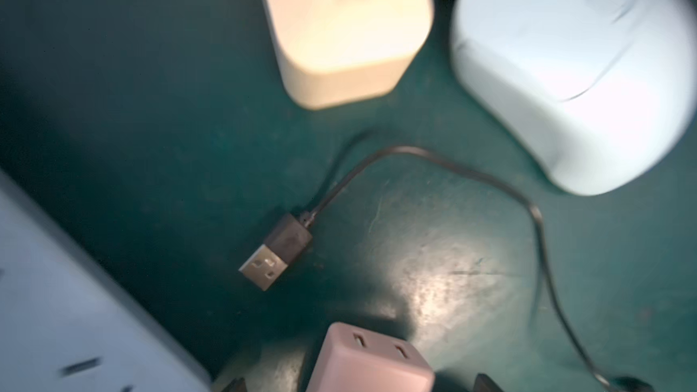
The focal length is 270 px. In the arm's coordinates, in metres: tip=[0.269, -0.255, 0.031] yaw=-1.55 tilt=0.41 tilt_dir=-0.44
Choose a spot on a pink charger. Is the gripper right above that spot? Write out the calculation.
Pink charger: at (370, 383)
Where the gripper would land: (360, 380)
Error right in the image: about 0.003 m
Error up in the image: about 0.002 m
Image right, in the arm's axes = (cos(yaw), sin(yaw)) = (cos(-1.55), sin(-1.55)) = (0.021, -1.000)
Image up, in the arm's axes = (-sin(yaw), cos(yaw)) = (1.000, 0.021)
Move = error right * image right + error up * image up = 0.003 * (0.021, -1.000) + 0.002 * (1.000, 0.021) = (0.002, -0.003) m
New position = tip + move = (0.269, -0.255) + (0.002, -0.003) = (0.271, -0.258) m
Distance to move = sqrt(0.002^2 + (-0.003)^2) = 0.004 m
Lined up (within 0.02 m)? 0.004 < 0.02, so yes
